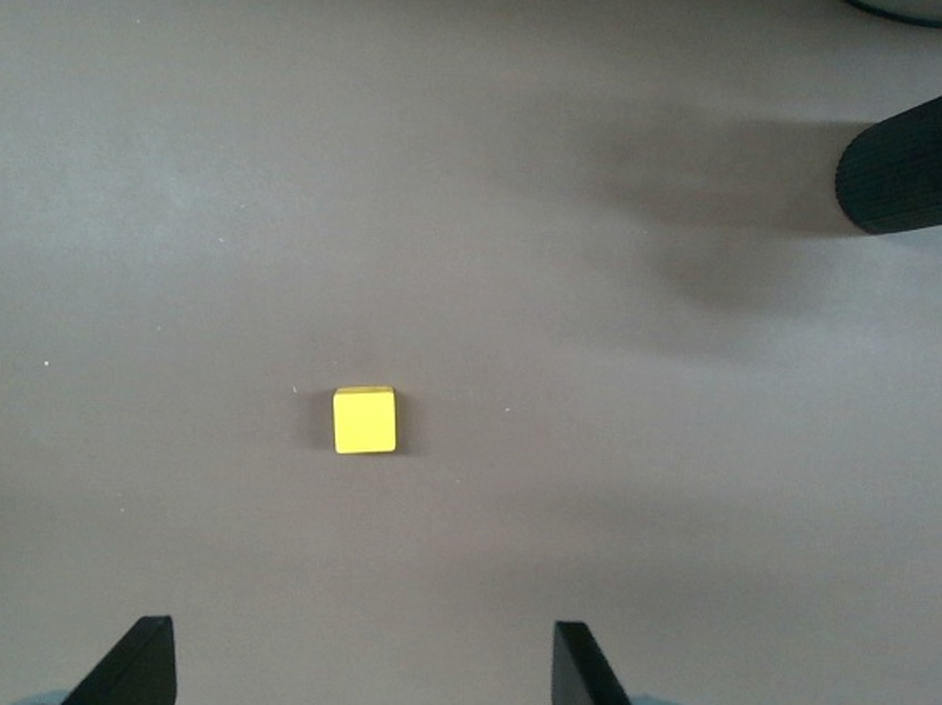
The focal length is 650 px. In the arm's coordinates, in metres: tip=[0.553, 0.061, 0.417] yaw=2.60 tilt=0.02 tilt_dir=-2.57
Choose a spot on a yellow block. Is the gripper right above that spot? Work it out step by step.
Yellow block: at (365, 420)
Spot straight below the gripper: (392, 429)
Error right in the image: about -0.021 m
Error up in the image: about 0.007 m
Image right, in the arm's axes = (cos(yaw), sin(yaw)) = (cos(2.60), sin(2.60)) = (-0.857, 0.516)
Image up, in the arm's axes = (-sin(yaw), cos(yaw)) = (-0.516, -0.857)
Move = error right * image right + error up * image up = -0.021 * (-0.857, 0.516) + 0.007 * (-0.516, -0.857) = (0.014, -0.017) m
Goal = tip + move = (0.553, 0.061) + (0.014, -0.017) = (0.567, 0.044) m
Distance to move = sqrt(0.014^2 + (-0.017)^2) = 0.022 m
Lined up (within 0.02 m)? 0.022 >= 0.02, so no
